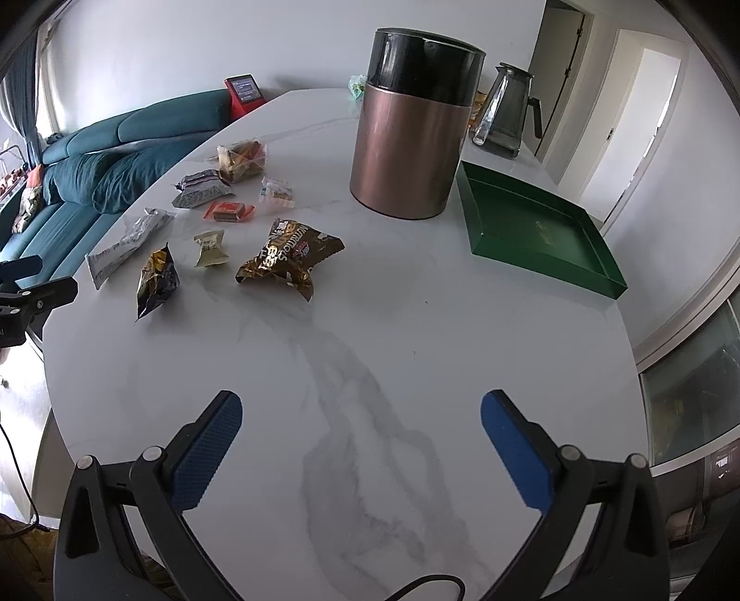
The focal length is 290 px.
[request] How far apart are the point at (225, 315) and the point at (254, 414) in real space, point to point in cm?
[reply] 10.0
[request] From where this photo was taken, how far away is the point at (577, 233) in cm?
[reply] 42.4
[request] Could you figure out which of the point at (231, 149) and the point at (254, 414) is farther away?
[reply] point at (231, 149)
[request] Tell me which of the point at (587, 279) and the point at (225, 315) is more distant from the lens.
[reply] point at (587, 279)
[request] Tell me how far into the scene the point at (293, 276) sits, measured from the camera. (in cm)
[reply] 24.6
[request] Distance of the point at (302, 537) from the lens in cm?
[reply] 15.2
